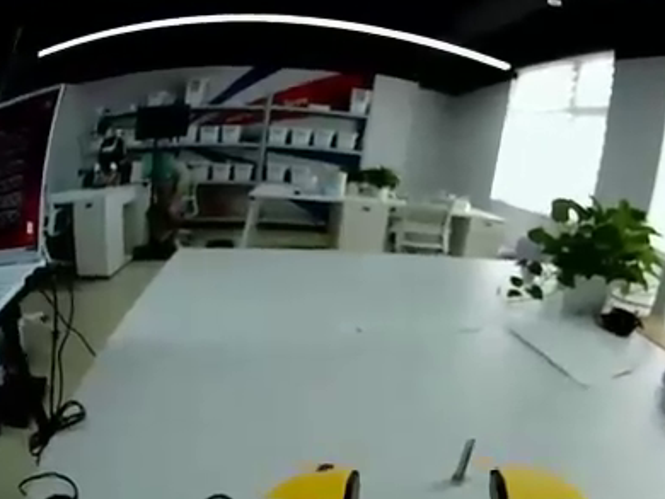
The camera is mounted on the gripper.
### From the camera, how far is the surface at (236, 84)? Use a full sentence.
Along the camera's viewing axis, the surface at (236, 84) is 505.3 cm out.

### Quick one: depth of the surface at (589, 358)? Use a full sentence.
From the viewpoint of this photo, the surface at (589, 358) is 59.1 cm away.

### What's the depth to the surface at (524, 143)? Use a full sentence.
Seen from the camera, the surface at (524, 143) lies at a depth of 358.7 cm.

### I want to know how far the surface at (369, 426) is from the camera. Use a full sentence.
Judging by eye, the surface at (369, 426) is 40.9 cm from the camera.

